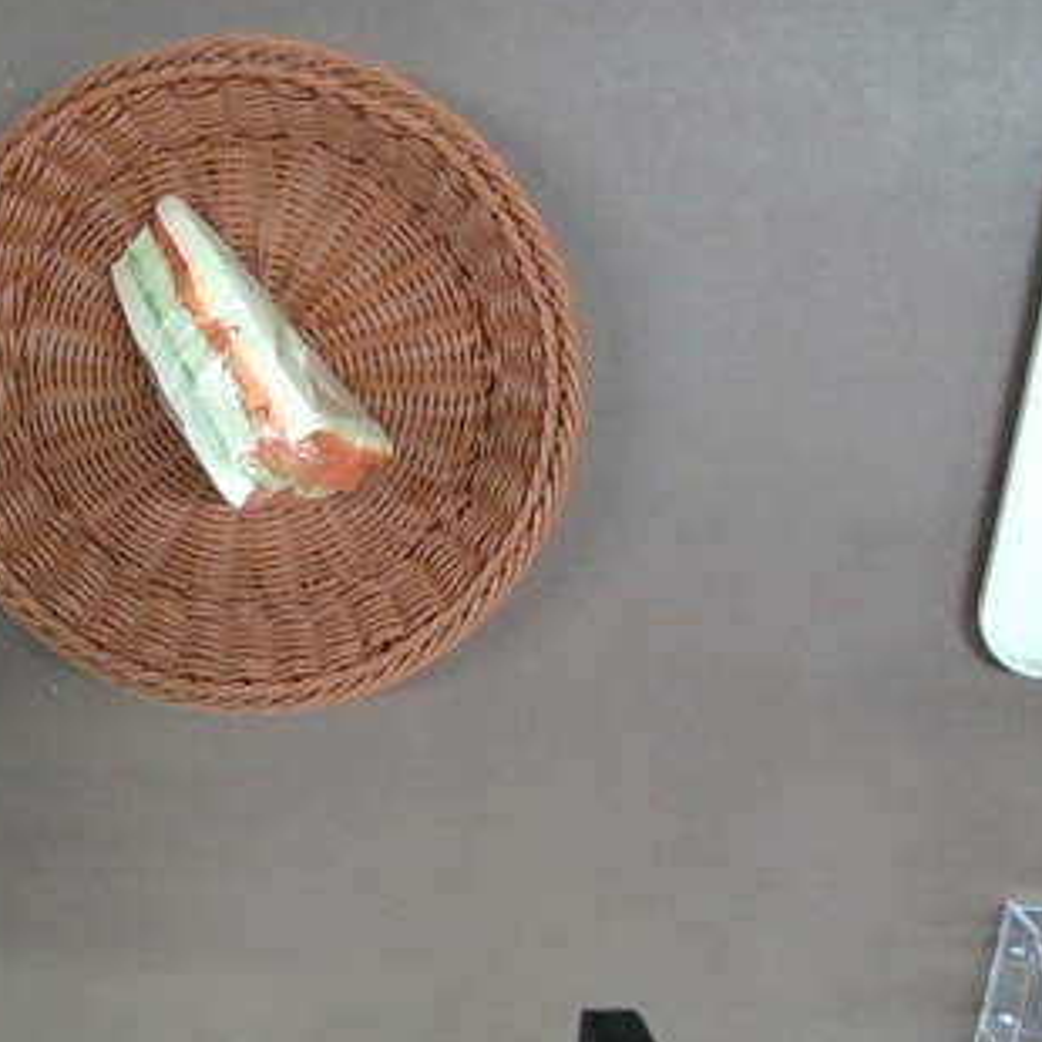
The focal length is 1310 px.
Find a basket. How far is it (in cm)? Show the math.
Position in the image: (11, 226)
Edges: (197, 40), (286, 706)
Size in the image = sqrt((286 - 197)^2 + (706 - 40)^2) = 672 px
True size ≈ 29.1 cm
Distance = focal length * true size / size in the image = 1310 * 29.1 / 672 = 56.7 cm
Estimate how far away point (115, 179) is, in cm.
57.9
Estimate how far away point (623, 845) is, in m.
0.670
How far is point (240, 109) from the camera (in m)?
0.557
